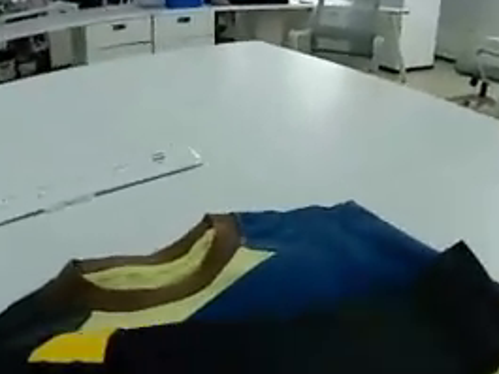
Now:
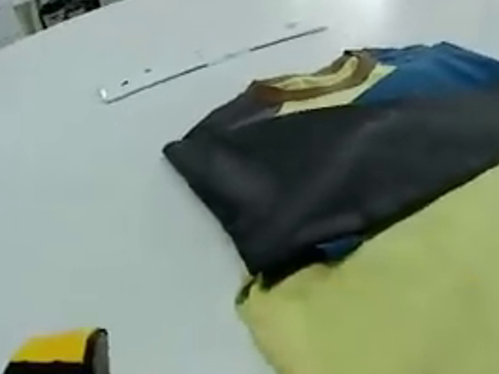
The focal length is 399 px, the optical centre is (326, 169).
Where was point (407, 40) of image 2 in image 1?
[301, 194]
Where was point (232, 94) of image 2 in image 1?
[45, 278]
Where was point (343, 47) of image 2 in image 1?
[207, 208]
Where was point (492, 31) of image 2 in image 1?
[424, 172]
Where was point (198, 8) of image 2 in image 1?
[85, 108]
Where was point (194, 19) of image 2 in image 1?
[72, 126]
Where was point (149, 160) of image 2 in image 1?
out of view
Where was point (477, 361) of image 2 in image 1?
out of view
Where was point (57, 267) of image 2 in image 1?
out of view
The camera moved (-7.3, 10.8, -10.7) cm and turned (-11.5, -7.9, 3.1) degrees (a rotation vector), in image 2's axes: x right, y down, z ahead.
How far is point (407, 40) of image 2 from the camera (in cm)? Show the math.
Match in image 1: (301, 194)
Lens distortion: too large to triangulate
Depth ≈ 46.5 cm
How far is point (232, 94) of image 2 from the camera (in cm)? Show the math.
Match in image 1: (45, 278)
Lens distortion: too large to triangulate
Depth ≈ 37.3 cm
